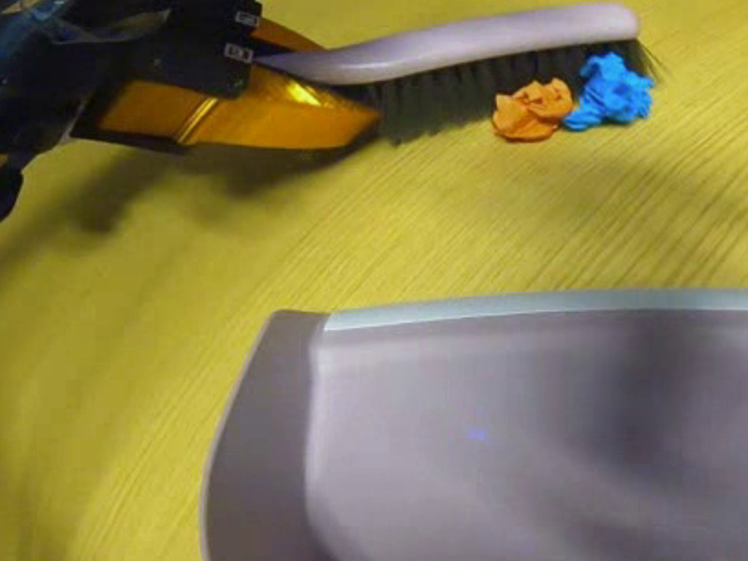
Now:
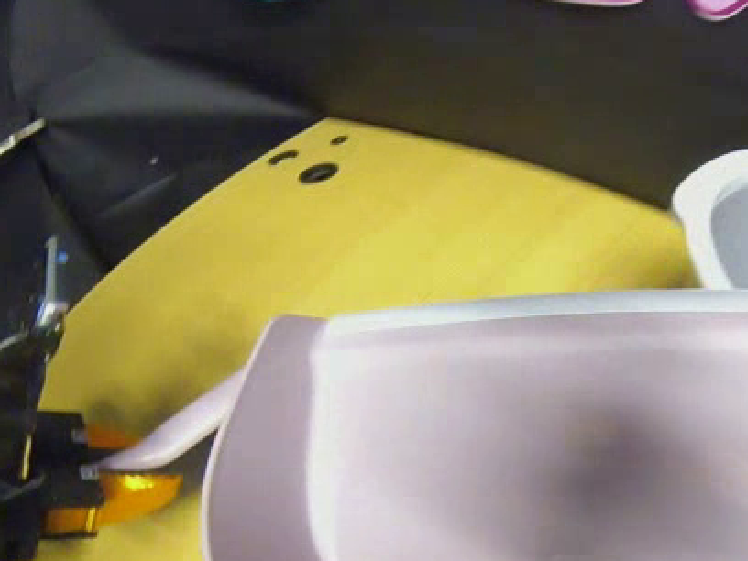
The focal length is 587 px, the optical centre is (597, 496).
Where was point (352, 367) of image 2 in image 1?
moved
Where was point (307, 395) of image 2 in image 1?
moved
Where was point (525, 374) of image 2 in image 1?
moved
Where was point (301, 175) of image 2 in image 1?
out of view
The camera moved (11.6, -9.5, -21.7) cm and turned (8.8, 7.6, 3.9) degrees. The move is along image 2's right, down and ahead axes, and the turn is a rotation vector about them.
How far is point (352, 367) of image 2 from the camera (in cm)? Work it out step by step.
Match in image 1: it moved, so can't triangulate
Depth ≈ 17.9 cm
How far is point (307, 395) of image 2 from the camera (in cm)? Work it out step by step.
Match in image 1: it moved, so can't triangulate
Depth ≈ 17.6 cm
